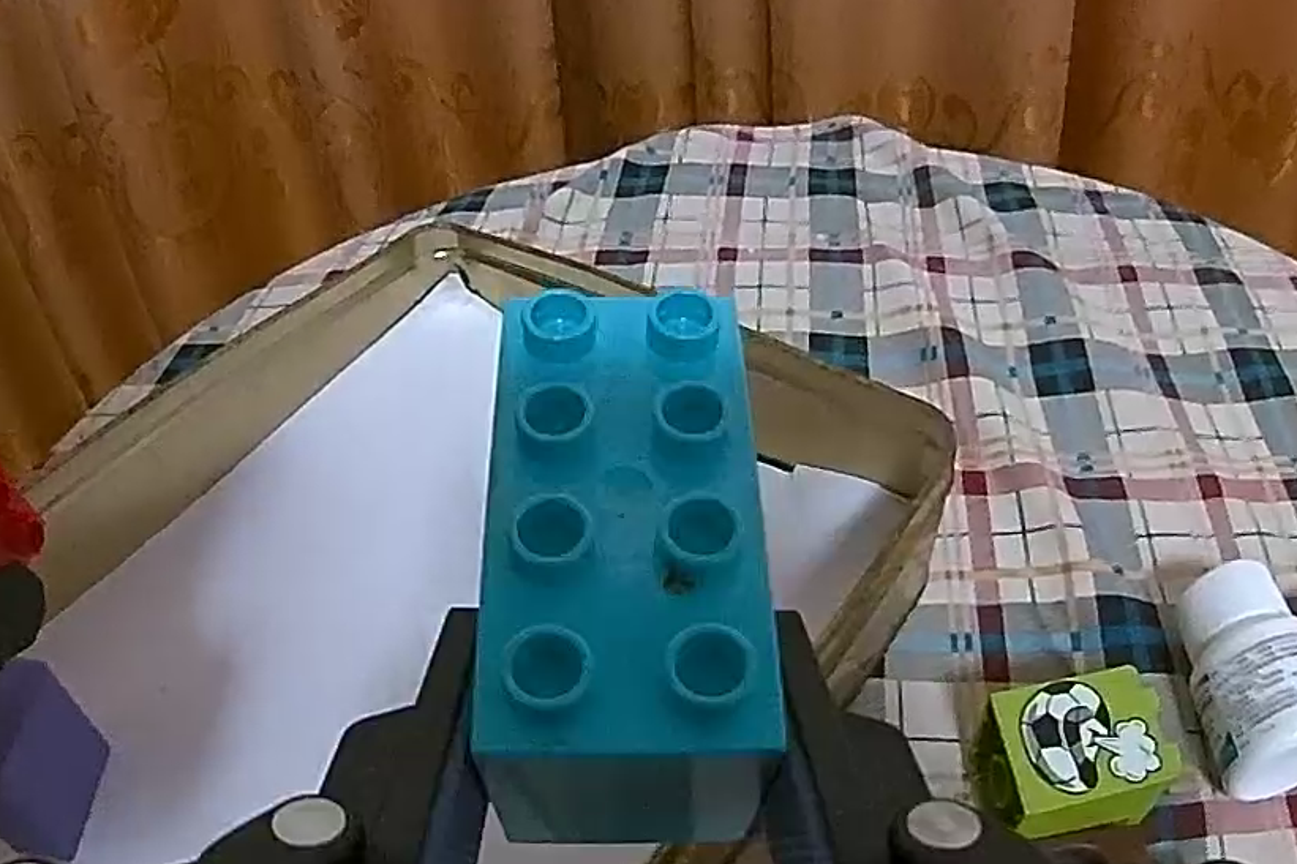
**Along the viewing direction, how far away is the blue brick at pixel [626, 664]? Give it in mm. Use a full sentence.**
Looking through the camera, the blue brick at pixel [626, 664] is about 96 millimetres away.

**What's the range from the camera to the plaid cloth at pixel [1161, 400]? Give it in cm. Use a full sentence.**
The plaid cloth at pixel [1161, 400] lies at roughly 29.2 centimetres from the camera.

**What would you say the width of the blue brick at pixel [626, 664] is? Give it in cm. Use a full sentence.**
Side to side, the width of the blue brick at pixel [626, 664] is about 3.0 centimetres.

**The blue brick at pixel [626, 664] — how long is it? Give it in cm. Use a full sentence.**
From one end to the other, the blue brick at pixel [626, 664] is roughly 6.7 centimetres.

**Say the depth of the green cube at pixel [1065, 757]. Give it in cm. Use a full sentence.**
The range from the camera to the green cube at pixel [1065, 757] is 18.1 centimetres.

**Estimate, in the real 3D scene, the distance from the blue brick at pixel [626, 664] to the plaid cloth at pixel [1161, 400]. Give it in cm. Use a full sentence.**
The real-world distance between the blue brick at pixel [626, 664] and the plaid cloth at pixel [1161, 400] is approximately 27.0 centimetres.

